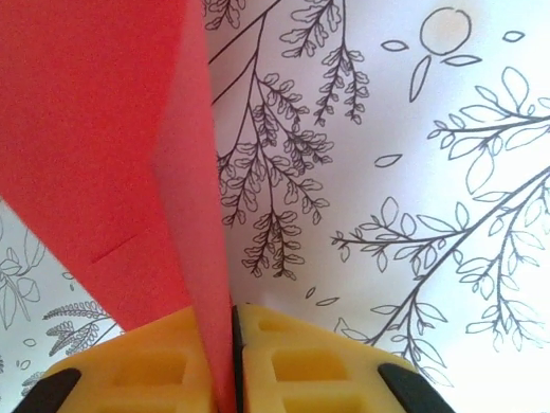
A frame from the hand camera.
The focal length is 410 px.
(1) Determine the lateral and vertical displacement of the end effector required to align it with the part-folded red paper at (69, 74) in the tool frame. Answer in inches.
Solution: left: 1.5, up: 2.0
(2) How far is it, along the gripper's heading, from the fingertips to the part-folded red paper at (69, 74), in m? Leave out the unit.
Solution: 0.028
